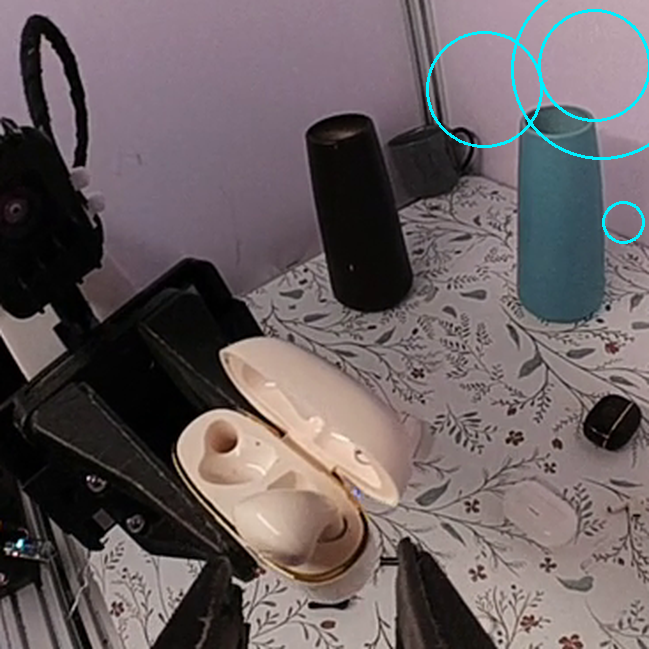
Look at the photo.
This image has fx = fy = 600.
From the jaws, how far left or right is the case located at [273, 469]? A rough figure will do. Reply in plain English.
Around 1 cm left.
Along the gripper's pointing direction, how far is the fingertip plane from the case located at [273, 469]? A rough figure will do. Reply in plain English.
Still 3 cm.
